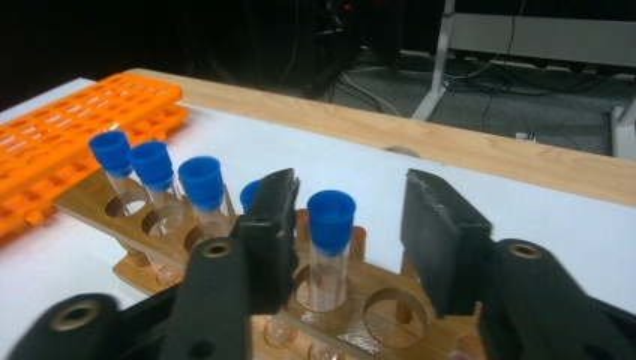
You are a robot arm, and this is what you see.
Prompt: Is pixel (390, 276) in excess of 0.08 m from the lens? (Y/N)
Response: Y

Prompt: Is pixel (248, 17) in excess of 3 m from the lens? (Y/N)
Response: N

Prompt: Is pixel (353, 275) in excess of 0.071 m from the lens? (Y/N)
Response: Y

